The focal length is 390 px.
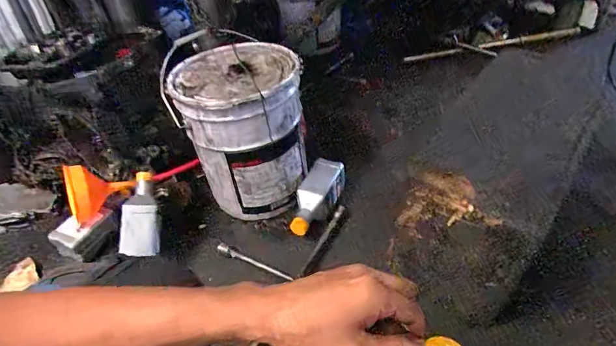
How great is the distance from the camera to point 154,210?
889 mm

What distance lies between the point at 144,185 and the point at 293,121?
1.244 feet

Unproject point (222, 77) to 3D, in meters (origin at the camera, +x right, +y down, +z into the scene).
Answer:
(-0.202, -0.225, 0.920)

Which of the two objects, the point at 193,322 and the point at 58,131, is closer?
the point at 193,322

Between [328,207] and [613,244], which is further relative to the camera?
[328,207]

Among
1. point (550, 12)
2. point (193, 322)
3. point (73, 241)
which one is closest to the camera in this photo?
point (193, 322)

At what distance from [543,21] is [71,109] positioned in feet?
5.767

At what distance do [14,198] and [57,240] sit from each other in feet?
0.908

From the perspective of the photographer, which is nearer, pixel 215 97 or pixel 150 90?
pixel 215 97

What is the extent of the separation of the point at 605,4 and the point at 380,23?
1.133 m

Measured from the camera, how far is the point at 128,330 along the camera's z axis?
0.964 ft

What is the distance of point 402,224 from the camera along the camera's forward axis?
72.4cm

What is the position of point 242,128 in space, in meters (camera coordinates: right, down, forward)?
(-0.141, -0.096, 0.838)

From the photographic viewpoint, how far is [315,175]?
3.283 feet

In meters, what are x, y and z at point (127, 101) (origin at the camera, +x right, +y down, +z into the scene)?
(-0.489, -0.194, 1.059)

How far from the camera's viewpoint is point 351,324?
293 millimetres

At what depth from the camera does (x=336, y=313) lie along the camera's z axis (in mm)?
295

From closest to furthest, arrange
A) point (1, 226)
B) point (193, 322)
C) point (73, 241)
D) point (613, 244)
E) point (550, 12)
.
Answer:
point (193, 322) → point (613, 244) → point (73, 241) → point (1, 226) → point (550, 12)

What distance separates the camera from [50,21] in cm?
103.8

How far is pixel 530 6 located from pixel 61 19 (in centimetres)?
163.8

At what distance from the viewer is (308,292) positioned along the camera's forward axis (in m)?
0.302

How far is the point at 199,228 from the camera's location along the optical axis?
1044 mm
